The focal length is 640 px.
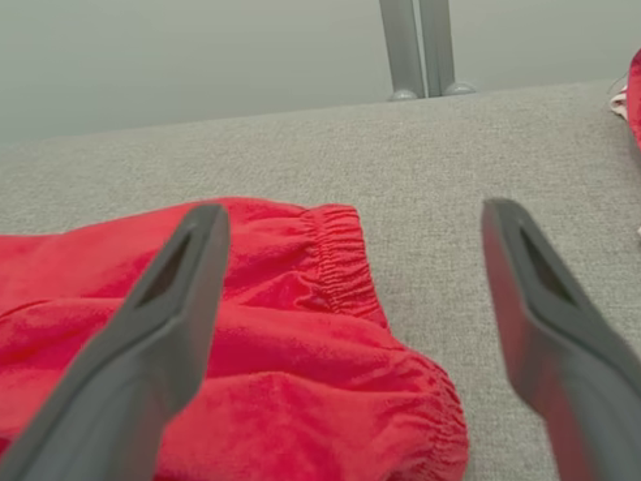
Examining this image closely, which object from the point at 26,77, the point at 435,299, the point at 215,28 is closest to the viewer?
the point at 435,299

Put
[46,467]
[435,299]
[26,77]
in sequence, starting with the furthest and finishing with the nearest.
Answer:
[26,77], [435,299], [46,467]

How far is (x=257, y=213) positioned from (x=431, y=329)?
82mm

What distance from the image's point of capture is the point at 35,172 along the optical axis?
1.483ft

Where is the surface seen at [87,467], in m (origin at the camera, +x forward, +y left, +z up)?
(0.069, 0.024, -0.023)

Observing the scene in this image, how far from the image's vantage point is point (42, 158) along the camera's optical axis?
0.473 m

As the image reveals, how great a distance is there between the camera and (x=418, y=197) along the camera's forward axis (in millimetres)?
329

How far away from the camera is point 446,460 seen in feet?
0.631

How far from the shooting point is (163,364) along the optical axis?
8.5cm

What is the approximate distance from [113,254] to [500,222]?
19.7cm

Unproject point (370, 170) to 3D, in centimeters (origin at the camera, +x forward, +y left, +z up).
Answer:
(36.2, -2.8, 4.0)

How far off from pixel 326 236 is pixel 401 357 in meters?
0.060

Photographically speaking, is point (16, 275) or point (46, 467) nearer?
point (46, 467)

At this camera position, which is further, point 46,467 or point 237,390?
point 237,390

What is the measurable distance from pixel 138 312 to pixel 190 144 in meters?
0.367

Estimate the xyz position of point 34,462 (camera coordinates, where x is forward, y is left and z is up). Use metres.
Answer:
(0.068, 0.029, -0.022)

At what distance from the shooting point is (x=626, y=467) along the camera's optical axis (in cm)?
6.8

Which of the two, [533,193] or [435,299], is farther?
[533,193]

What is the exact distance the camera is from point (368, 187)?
0.347 meters

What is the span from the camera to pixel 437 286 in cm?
27.6

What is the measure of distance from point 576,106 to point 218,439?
0.309 meters

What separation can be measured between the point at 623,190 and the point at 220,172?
225 mm

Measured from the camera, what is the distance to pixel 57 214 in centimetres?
39.0
